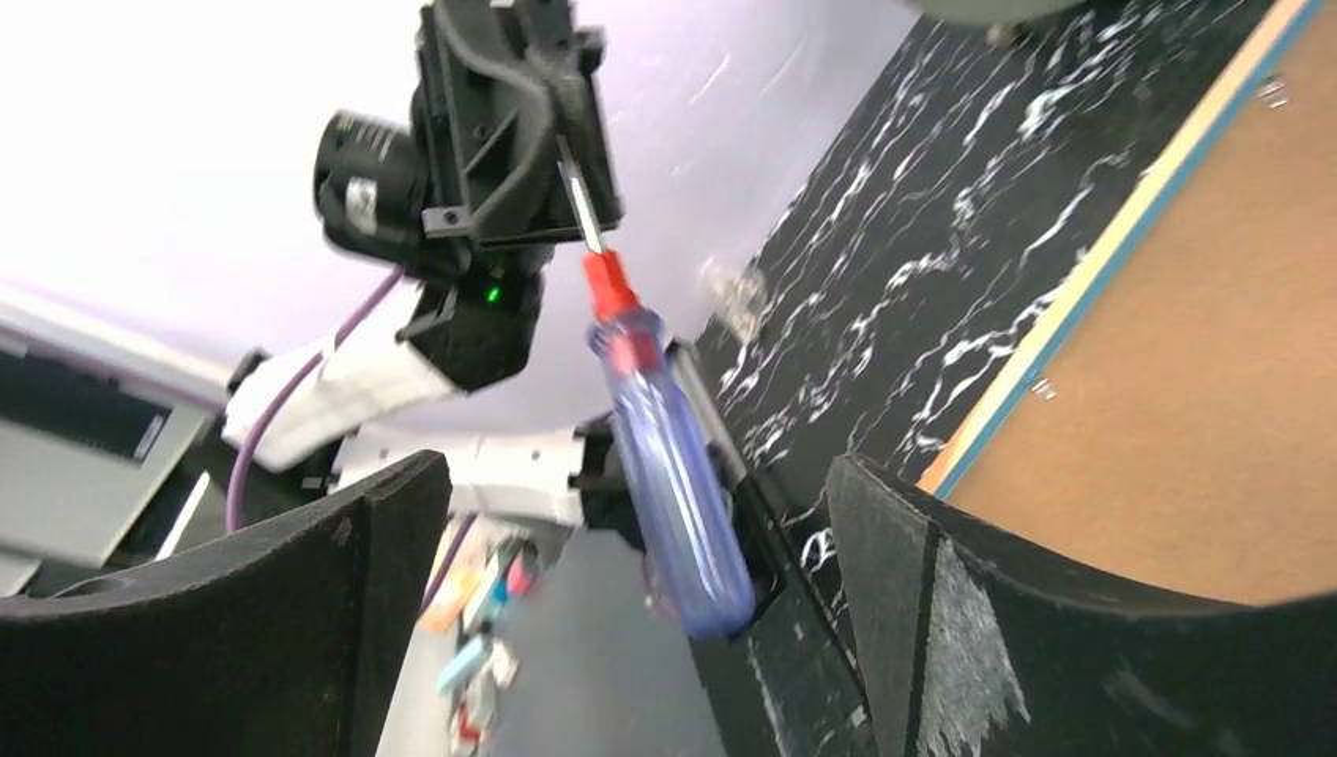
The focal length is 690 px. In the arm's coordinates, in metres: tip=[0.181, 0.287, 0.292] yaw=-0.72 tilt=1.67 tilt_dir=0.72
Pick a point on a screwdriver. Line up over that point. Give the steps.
Screwdriver: at (694, 551)
Spot straight below the gripper: (1234, 744)
Gap right in the image ~ -0.010 m
Gap up in the image ~ -0.006 m, ignoring height (the point only appears above the landing spot because of the viewpoint)
Image right, in the arm's axes = (cos(yaw), sin(yaw)) = (cos(-0.72), sin(-0.72)) = (0.752, -0.659)
Image up, in the arm's axes = (-sin(yaw), cos(yaw)) = (0.659, 0.752)
Move = gap right * image right + gap up * image up = -0.010 * (0.752, -0.659) + (-0.006) * (0.659, 0.752) = (-0.011, 0.002) m
New position = tip + move = (0.181, 0.287) + (-0.011, 0.002) = (0.170, 0.289) m
Length of the move = sqrt((-0.011)**2 + 0.002**2) = 0.011 m
Lined up already (within 0.02 m)? 0.011 < 0.02, so yes
